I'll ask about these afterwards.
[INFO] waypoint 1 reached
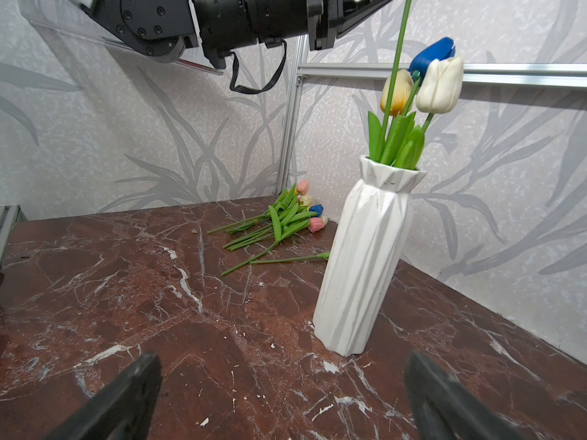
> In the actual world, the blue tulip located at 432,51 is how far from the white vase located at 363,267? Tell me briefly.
Straight line: 22.1 centimetres.
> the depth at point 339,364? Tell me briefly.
Close to 32.9 centimetres.
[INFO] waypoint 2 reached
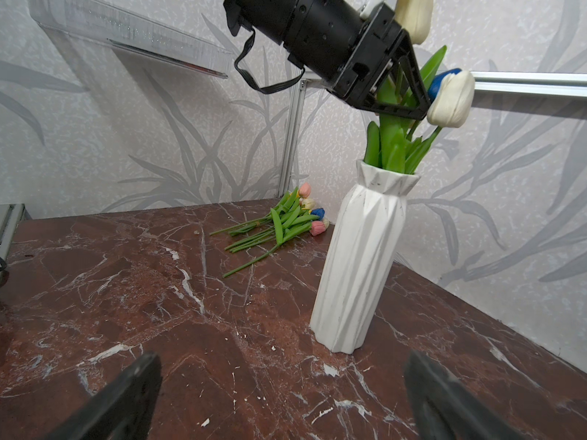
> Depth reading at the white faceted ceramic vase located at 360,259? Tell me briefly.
It's 29.8 centimetres away.
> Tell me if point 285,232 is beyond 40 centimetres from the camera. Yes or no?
Yes.
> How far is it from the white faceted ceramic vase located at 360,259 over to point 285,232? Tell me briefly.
It's about 33.5 centimetres.
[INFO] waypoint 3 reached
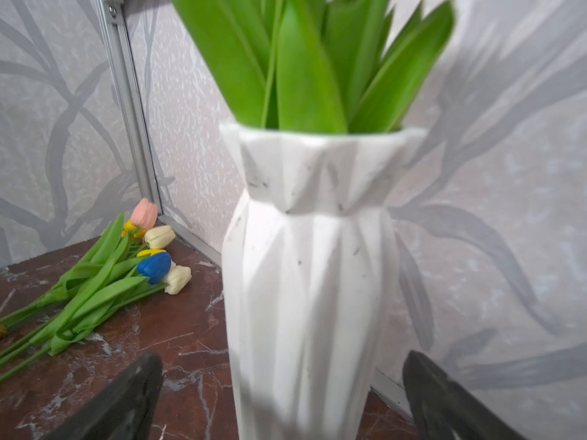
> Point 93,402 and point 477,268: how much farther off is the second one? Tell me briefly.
It's 13.8 centimetres farther away.
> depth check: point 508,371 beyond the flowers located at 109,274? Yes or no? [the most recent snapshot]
No.
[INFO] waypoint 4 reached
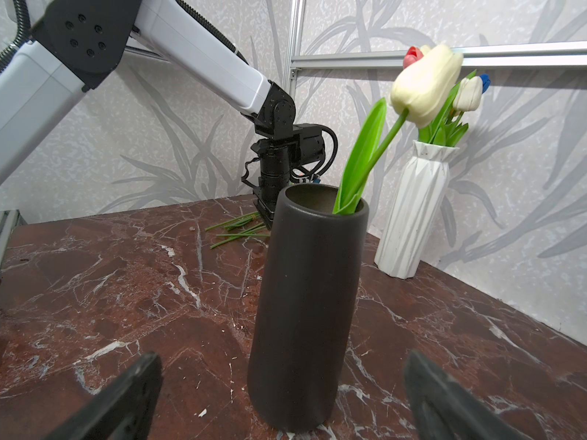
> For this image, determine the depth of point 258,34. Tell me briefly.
It's roughly 73.9 centimetres from the lens.
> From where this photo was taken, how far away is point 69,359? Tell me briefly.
Close to 26.3 centimetres.
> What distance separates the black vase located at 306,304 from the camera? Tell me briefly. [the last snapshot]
About 18.8 centimetres from the camera.
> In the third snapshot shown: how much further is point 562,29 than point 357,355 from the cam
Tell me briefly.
4.8 centimetres farther.
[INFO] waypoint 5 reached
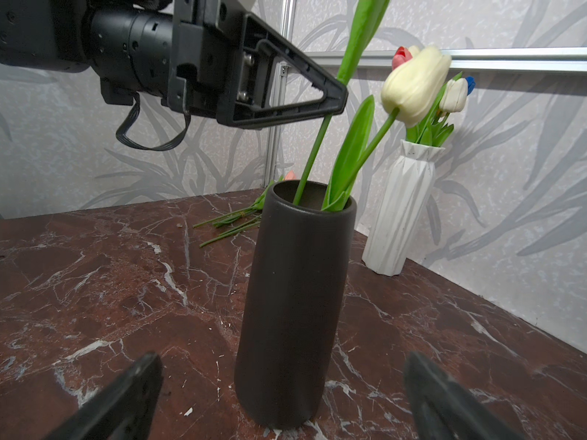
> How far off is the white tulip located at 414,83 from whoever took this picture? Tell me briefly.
Looks like 15.2 centimetres.
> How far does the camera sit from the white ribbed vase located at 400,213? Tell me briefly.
The camera is 46.4 centimetres from the white ribbed vase located at 400,213.
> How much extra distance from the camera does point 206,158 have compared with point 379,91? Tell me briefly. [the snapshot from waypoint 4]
That's about 12.0 centimetres.
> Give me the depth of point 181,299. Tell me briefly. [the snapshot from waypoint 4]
Around 36.9 centimetres.
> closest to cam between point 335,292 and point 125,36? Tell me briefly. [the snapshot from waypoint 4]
Going with point 335,292.
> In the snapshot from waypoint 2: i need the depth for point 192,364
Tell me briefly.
Maybe 29.0 centimetres.
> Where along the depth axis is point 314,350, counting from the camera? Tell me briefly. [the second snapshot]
Maybe 34.5 centimetres.
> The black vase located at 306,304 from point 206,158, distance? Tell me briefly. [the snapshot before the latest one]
Somewhere around 68.8 centimetres.
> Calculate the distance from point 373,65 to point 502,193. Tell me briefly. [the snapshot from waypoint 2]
The distance is about 45.4 centimetres.
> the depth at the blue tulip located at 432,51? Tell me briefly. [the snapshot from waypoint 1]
Its depth is about 25.8 centimetres.
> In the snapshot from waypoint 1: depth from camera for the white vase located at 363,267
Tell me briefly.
29.5 centimetres, roughly.
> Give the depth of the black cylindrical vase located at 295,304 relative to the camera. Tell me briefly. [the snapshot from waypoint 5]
Close to 18.8 centimetres.
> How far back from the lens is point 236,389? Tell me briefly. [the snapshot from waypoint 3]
It's 13.2 centimetres away.
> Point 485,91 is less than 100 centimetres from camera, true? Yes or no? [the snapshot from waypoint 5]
Yes.
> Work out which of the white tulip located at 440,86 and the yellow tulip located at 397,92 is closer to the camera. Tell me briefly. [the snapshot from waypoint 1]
The white tulip, it seems.
